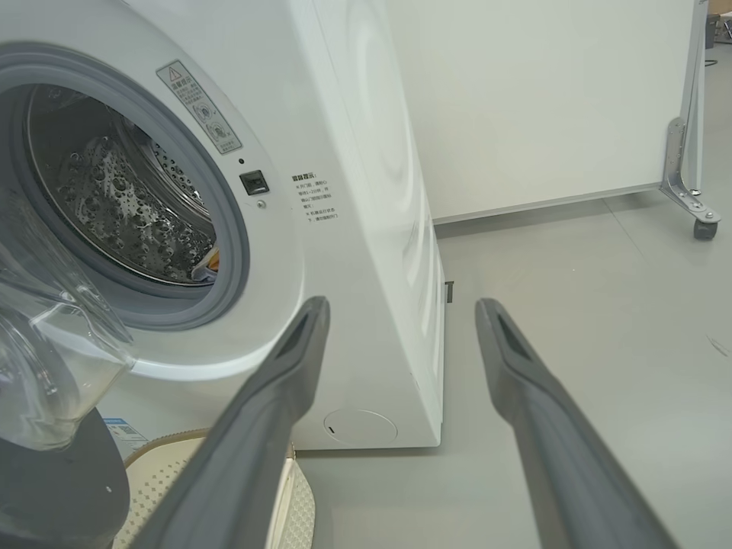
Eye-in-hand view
The point at (536, 274) is how far from the camera? Roughly is fine. Tell me briefly.
That's 80 cm.

The point at (412, 529) is how far from the camera? Roughly is fine. Tell me briefly.
That's 48 cm.

The point at (393, 443) is how far from the camera? Roughly is fine. Tell me briefly.
That's 53 cm.

